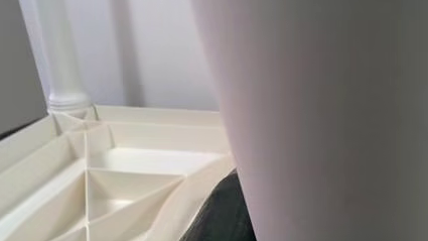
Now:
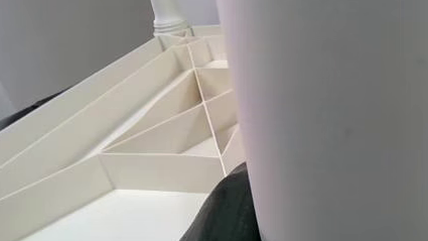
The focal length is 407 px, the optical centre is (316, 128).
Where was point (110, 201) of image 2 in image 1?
out of view
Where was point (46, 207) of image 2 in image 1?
out of view
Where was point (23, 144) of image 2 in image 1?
out of view
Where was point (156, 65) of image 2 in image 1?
[43, 152]
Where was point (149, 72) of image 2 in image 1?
[32, 161]
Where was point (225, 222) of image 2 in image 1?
on the gripper
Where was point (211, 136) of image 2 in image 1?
out of view
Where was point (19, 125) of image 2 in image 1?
out of view
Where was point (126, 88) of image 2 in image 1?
out of view
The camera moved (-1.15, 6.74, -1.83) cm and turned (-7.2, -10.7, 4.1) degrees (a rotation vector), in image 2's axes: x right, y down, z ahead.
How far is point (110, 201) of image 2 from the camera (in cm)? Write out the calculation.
Match in image 1: out of view, so can't triangulate
Depth ≈ 30.1 cm
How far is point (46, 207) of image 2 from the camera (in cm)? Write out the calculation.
Match in image 1: out of view, so can't triangulate
Depth ≈ 28.8 cm
